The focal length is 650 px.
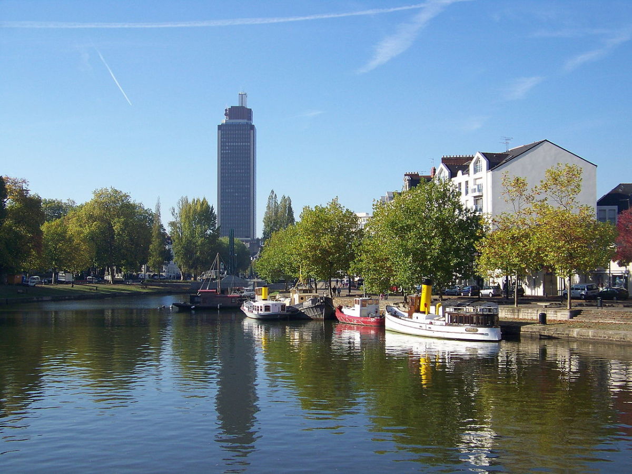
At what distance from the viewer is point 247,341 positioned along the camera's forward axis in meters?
57.4

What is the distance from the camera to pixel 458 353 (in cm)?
4766

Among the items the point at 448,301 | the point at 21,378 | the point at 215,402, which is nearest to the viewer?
the point at 215,402

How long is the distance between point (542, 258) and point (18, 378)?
47.8 m

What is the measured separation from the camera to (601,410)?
28.5m

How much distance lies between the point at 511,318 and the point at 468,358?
1925cm

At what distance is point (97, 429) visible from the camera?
83.8 ft

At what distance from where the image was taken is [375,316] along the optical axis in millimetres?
74562

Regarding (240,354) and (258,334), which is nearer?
(240,354)

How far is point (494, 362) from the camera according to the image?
4291cm

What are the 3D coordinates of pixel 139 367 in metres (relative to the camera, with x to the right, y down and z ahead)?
(-11.14, 8.25, 40.84)

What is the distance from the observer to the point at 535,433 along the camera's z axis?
2459cm

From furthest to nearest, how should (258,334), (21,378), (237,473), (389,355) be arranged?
1. (258,334)
2. (389,355)
3. (21,378)
4. (237,473)

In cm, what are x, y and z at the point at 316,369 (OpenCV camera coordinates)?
(5, 828, 4047)

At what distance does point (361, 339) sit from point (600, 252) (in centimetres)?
2316

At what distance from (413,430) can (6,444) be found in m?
15.1

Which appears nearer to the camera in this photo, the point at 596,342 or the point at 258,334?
the point at 596,342

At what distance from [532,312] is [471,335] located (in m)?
9.42

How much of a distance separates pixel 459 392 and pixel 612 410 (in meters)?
7.12

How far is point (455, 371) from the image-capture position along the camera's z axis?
129 ft

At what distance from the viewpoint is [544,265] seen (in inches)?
2509

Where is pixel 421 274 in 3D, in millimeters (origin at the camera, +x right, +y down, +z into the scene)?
(11426, 4095, 70438)

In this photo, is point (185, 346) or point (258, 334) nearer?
point (185, 346)
